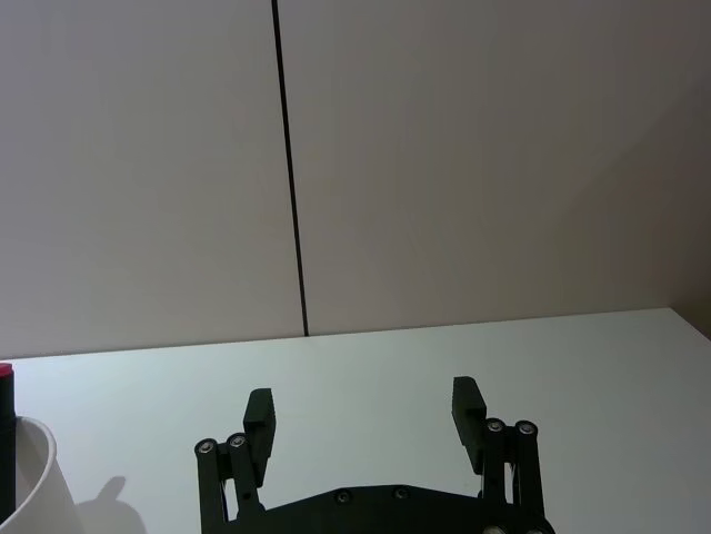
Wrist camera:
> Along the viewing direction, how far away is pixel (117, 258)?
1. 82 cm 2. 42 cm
2.
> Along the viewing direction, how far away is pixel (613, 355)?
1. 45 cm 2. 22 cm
1.
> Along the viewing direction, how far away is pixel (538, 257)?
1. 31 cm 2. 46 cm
2.
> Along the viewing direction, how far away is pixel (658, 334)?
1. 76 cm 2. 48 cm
2.
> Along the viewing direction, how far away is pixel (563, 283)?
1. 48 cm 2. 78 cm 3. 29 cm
1.
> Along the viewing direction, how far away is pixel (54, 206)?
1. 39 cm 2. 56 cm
1.
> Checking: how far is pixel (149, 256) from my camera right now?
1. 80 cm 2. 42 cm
2.
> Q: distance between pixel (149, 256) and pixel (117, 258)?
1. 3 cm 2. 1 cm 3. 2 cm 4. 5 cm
1.
